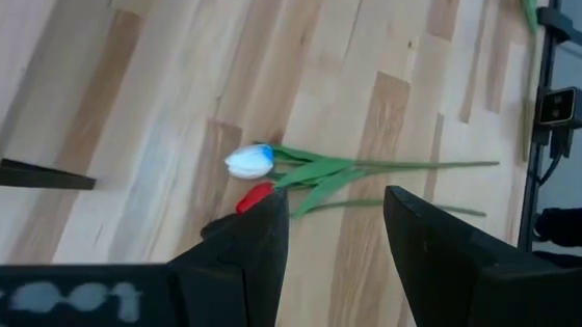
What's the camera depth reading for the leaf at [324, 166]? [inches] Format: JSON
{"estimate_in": 14.4}
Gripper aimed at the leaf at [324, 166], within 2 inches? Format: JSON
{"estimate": false}
